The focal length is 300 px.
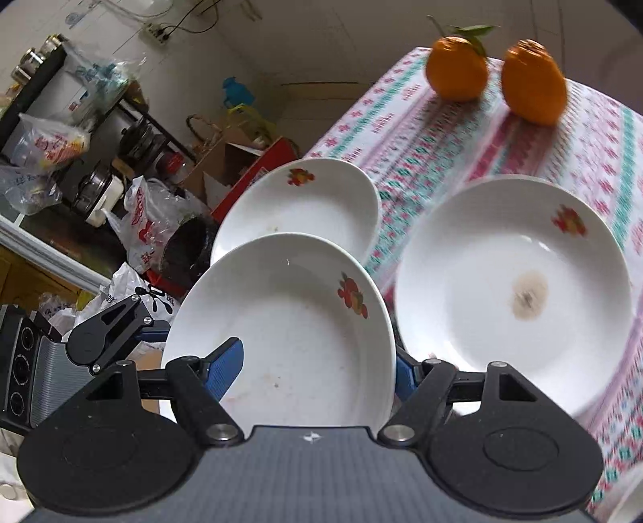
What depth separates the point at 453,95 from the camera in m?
0.270

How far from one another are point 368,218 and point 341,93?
137.3 cm

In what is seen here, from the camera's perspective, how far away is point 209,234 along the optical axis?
894 millimetres

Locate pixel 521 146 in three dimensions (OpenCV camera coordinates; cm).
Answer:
(21.1, -13.0, 22.6)

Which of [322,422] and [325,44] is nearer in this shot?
[322,422]

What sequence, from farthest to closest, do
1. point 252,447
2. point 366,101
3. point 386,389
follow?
point 366,101 → point 386,389 → point 252,447

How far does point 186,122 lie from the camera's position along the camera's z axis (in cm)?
141.9

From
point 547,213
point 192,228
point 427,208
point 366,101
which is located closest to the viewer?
point 547,213

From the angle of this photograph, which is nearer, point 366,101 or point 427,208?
point 427,208

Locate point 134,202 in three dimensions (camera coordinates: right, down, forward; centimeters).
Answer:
(-70.2, -29.0, 102.2)

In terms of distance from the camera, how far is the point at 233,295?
0.644ft

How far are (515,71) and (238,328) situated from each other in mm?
338

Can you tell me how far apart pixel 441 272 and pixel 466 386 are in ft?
0.470

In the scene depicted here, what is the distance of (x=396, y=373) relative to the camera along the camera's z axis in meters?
0.111

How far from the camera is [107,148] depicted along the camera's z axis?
3.887 feet

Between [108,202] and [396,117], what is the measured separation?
4.035 feet

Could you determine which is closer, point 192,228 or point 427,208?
point 427,208

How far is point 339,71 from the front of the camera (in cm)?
117.8

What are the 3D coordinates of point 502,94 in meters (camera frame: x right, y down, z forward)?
(0.204, -0.193, 0.227)

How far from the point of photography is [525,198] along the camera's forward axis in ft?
0.612

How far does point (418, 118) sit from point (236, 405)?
344 millimetres

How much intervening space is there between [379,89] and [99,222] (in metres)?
1.242

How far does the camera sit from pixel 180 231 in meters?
1.011
